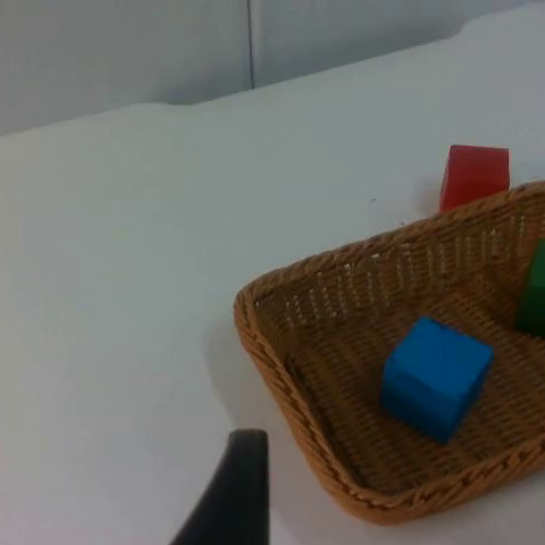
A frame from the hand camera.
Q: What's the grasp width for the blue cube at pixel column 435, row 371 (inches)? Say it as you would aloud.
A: Two inches.
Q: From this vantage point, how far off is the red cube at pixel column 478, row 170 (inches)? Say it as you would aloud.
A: Twenty-three inches.
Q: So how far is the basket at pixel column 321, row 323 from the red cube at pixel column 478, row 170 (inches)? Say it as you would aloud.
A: Eight inches.
